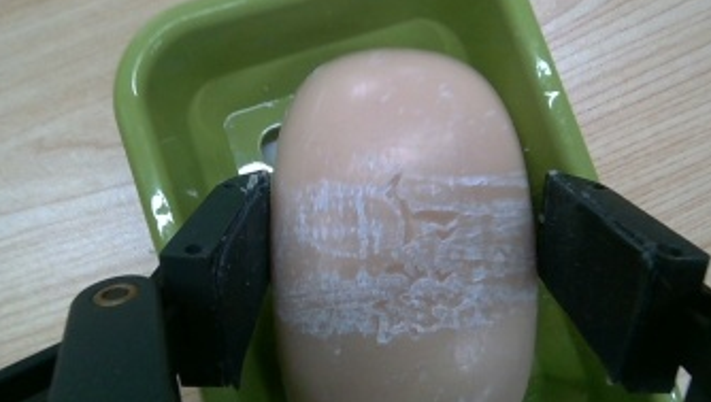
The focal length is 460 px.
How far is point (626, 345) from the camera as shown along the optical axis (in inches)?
2.71

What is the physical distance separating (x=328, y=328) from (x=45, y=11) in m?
0.122

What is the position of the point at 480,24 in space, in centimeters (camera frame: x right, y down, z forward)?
(2.9, -4.1, 10.7)

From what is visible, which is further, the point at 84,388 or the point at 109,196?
the point at 109,196

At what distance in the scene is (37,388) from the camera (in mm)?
63

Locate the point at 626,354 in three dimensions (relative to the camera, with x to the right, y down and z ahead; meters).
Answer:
(0.041, 0.023, 0.069)

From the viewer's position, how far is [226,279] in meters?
0.070

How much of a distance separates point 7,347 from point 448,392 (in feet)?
0.371

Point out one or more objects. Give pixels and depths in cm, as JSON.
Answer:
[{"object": "pale pink soap bar", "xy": [403, 262], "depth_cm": 7.8}, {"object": "green soap dish", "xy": [152, 103], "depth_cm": 9.6}]

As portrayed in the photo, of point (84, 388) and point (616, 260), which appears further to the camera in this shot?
point (616, 260)

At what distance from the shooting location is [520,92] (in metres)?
0.105

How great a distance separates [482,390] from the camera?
3.07 inches

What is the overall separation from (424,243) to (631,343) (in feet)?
0.112

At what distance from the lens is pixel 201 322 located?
68 millimetres

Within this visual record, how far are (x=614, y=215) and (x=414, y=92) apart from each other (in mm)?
40

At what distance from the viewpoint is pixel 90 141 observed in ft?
0.412

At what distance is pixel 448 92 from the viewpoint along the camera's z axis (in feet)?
0.285

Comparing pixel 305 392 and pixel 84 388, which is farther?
pixel 305 392
